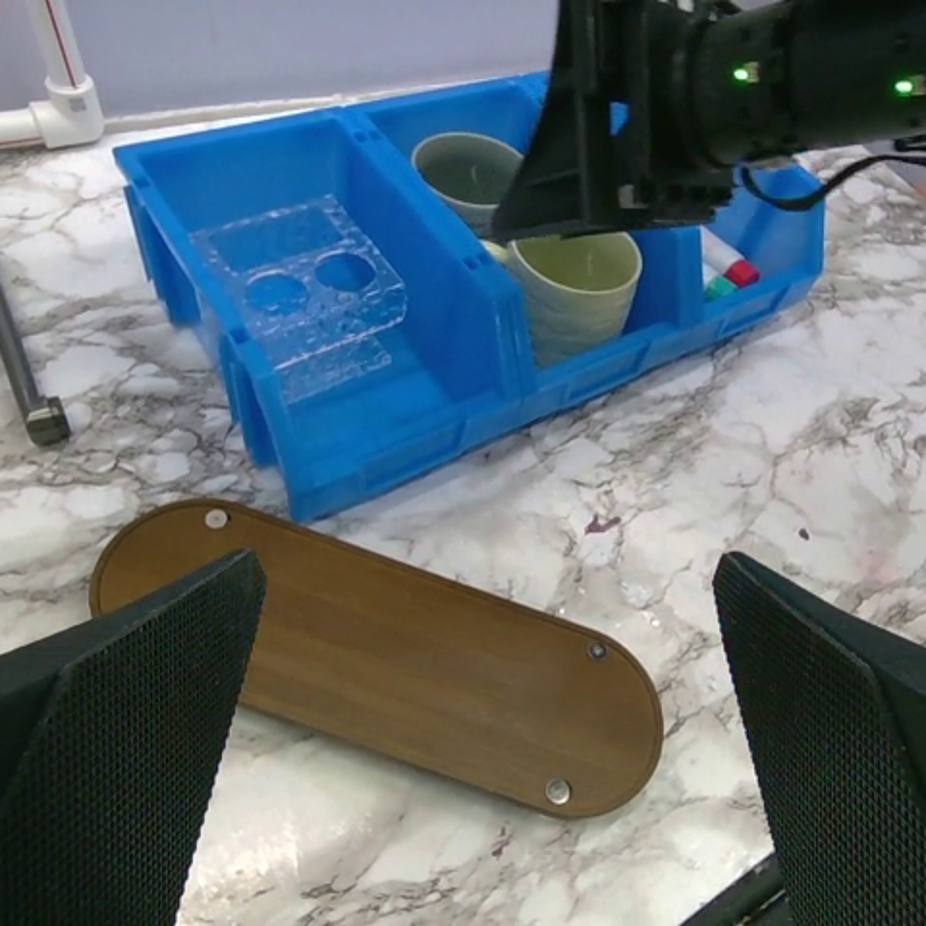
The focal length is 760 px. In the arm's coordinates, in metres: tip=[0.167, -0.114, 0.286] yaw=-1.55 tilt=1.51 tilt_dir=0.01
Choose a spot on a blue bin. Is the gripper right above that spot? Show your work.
Blue bin: at (419, 371)
Going straight down, the gripper lands at: (399, 843)
Offset right in the picture ≈ -0.015 m (as if seen from straight overhead; perspective puts the point's pixel right of the landing spot)
Offset up in the picture ≈ 0.303 m
Picture right, in the arm's axes = (cos(yaw), sin(yaw)) = (cos(-1.55), sin(-1.55)) = (0.021, -1.000)
Picture up, in the arm's axes = (-sin(yaw), cos(yaw)) = (1.000, 0.021)
Move = offset right · picture right + offset up · picture up = -0.015 · (0.021, -1.000) + 0.303 · (1.000, 0.021) = (0.303, 0.021) m
Goal = tip + move = (0.167, -0.114) + (0.303, 0.021) = (0.470, -0.093) m
Length of the move = √(0.303² + 0.021²) = 0.304 m
Lined up (within 0.02 m)? 0.304 ≥ 0.02, so no
